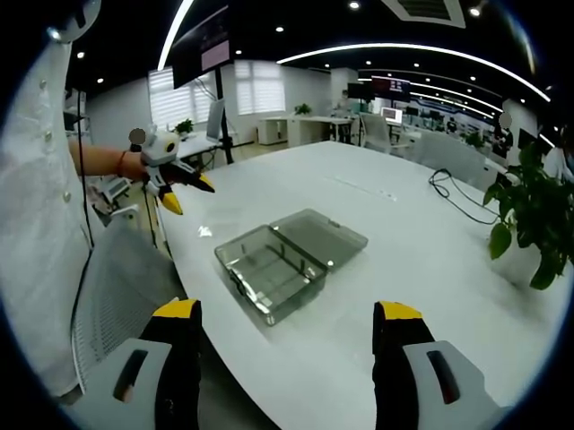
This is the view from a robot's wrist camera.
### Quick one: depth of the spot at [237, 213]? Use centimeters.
49cm

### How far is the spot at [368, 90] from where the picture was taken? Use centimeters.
263cm

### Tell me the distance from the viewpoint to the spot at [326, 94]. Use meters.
5.64m

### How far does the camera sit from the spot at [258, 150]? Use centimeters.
424cm

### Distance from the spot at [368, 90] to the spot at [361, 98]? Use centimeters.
24cm

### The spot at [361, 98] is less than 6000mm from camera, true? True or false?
true

